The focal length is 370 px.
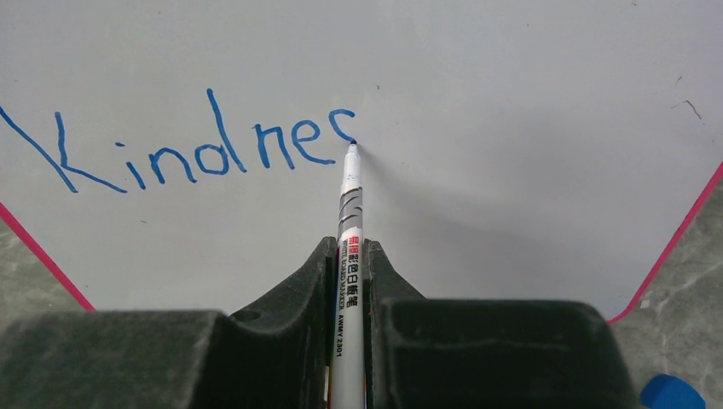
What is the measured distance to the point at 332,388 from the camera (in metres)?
0.094

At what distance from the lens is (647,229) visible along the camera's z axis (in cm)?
25.3

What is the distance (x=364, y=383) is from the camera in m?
0.094

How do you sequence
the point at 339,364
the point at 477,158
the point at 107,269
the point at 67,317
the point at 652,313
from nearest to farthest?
the point at 67,317
the point at 339,364
the point at 477,158
the point at 107,269
the point at 652,313

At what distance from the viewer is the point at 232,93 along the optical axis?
16.7 centimetres

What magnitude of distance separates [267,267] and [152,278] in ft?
0.242

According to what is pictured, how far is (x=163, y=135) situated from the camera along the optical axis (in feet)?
0.581

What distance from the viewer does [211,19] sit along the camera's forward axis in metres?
0.148

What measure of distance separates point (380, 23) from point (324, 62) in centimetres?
2.9

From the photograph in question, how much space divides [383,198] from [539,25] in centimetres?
11.3

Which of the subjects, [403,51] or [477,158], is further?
[477,158]

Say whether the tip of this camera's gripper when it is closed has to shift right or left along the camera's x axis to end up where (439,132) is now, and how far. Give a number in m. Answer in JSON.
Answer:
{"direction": "right", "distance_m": 0.042}

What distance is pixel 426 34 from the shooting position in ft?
0.520

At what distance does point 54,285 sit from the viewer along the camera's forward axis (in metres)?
0.352

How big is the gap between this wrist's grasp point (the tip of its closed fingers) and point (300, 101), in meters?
0.074

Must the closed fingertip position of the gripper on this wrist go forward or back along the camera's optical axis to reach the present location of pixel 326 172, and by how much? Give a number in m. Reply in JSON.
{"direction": "forward", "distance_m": 0.049}

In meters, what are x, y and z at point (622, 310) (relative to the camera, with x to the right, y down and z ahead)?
(0.221, 0.094, 0.318)

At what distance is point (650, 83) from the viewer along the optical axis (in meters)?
0.183

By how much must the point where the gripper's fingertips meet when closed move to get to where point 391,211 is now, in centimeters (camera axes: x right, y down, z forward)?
(2.0, -1.3, 6.9)

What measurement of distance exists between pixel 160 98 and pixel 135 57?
0.019m

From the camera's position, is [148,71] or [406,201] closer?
[148,71]

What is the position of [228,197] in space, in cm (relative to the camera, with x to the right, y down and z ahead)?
(-7.7, -0.3, 20.2)

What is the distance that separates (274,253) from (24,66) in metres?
0.146

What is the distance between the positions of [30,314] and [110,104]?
309 millimetres

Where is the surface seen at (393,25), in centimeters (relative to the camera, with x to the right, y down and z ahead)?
(1.1, -7.5, 15.5)

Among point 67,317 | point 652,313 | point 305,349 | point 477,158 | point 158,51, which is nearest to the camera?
point 67,317

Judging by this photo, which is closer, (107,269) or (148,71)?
(148,71)
